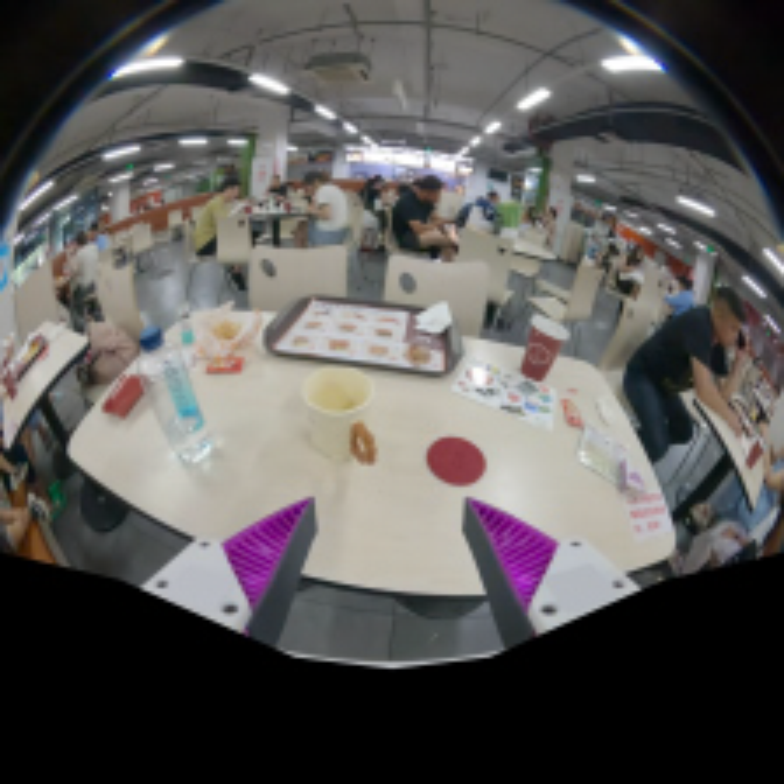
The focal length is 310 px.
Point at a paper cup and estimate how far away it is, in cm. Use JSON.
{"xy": [337, 397], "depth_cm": 43.4}
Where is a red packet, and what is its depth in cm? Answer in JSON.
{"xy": [236, 362], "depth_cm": 55.6}
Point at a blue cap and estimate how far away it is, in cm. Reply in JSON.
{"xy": [152, 337], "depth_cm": 26.0}
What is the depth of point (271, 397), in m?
0.502
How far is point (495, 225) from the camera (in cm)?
220.2
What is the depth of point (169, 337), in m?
0.616
